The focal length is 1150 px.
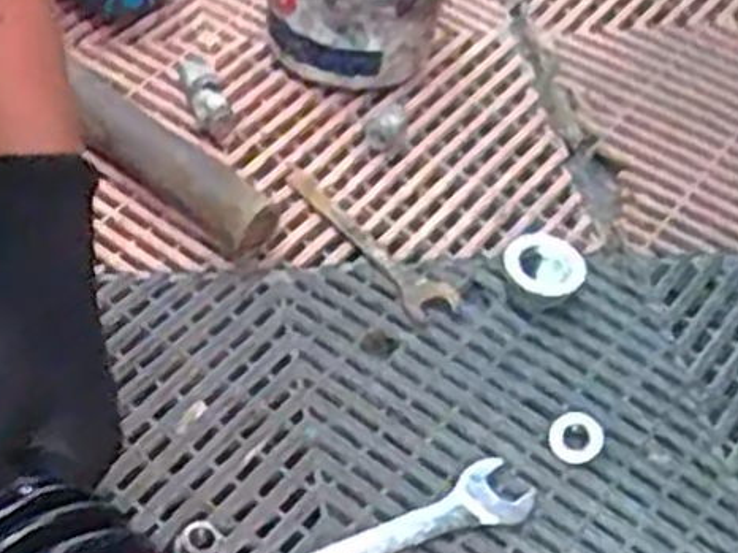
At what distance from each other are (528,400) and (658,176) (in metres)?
0.200

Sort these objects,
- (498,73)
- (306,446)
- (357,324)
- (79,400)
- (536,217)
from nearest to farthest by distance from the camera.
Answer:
(79,400)
(306,446)
(357,324)
(536,217)
(498,73)

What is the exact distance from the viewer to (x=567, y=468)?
22.07 inches

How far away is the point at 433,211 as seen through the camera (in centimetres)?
68.0

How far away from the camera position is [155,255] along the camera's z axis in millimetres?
615

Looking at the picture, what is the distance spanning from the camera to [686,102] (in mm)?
759

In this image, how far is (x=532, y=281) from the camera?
0.622m

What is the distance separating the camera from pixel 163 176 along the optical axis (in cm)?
62.9

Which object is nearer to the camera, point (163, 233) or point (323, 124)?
point (163, 233)

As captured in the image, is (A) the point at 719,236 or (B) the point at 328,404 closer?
(B) the point at 328,404

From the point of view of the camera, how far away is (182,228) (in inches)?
24.45

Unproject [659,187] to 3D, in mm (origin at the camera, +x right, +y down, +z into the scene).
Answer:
(165, -49, 713)

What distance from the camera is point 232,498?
0.520 meters

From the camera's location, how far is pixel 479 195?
2.252ft

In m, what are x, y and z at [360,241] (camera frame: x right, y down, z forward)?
(-0.006, -0.018, 0.636)

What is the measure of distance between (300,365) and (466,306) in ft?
0.315

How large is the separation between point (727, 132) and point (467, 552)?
347 millimetres

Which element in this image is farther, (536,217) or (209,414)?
(536,217)

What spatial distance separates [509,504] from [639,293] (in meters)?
0.165

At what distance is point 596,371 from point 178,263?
0.732 feet

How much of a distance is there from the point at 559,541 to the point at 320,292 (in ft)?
0.583

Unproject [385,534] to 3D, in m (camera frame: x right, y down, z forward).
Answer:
(0.008, 0.116, 0.516)

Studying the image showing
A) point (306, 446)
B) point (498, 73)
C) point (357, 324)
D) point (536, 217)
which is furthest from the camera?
point (498, 73)
